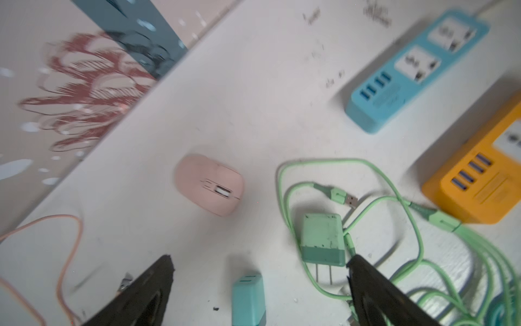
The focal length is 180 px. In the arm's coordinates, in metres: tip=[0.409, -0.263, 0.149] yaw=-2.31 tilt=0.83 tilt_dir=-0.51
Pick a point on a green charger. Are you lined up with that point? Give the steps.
Green charger: at (322, 240)
Spot straight below the gripper: (285, 242)
Gap right in the picture ≈ 0.041 m
Gap up in the picture ≈ 0.004 m
Picture right, in the arm's axes = (cos(yaw), sin(yaw)) = (cos(-2.31), sin(-2.31)) = (-0.674, -0.739)
Picture up, in the arm's axes = (-sin(yaw), cos(yaw)) = (0.739, -0.674)
Move = gap right · picture right + gap up · picture up = 0.041 · (-0.674, -0.739) + 0.004 · (0.739, -0.674) = (-0.025, -0.033) m
Target = tip + move = (0.409, -0.263) + (-0.025, -0.033) = (0.384, -0.296) m
Distance to move = √((-0.025)² + (-0.033)²) = 0.041 m
Lined up (within 0.02 m)? 0.041 ≥ 0.02, so no
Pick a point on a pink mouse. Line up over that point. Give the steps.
Pink mouse: at (208, 185)
Spot straight below the gripper: (285, 242)
Gap right in the picture ≈ -0.088 m
Gap up in the picture ≈ 0.062 m
Picture right, in the arm's axes = (cos(yaw), sin(yaw)) = (cos(-2.31), sin(-2.31)) = (-0.674, -0.739)
Picture up, in the arm's axes = (-sin(yaw), cos(yaw)) = (0.739, -0.674)
Move = gap right · picture right + gap up · picture up = -0.088 · (-0.674, -0.739) + 0.062 · (0.739, -0.674) = (0.105, 0.023) m
Target = tip + move = (0.409, -0.263) + (0.105, 0.023) = (0.514, -0.240) m
Distance to move = √(0.105² + 0.023²) = 0.107 m
Lined up before the move (within 0.02 m)? 0.107 ≥ 0.02, so no
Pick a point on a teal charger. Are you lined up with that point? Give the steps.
Teal charger: at (248, 299)
Spot straight below the gripper: (285, 242)
Gap right in the picture ≈ -0.034 m
Gap up in the picture ≈ -0.046 m
Picture right, in the arm's axes = (cos(yaw), sin(yaw)) = (cos(-2.31), sin(-2.31)) = (-0.674, -0.739)
Picture up, in the arm's axes = (-sin(yaw), cos(yaw)) = (0.739, -0.674)
Move = gap right · picture right + gap up · picture up = -0.034 · (-0.674, -0.739) + (-0.046) · (0.739, -0.674) = (-0.011, 0.056) m
Target = tip + move = (0.409, -0.263) + (-0.011, 0.056) = (0.398, -0.207) m
Distance to move = √((-0.011)² + 0.056²) = 0.057 m
Lined up (within 0.02 m)? 0.057 ≥ 0.02, so no
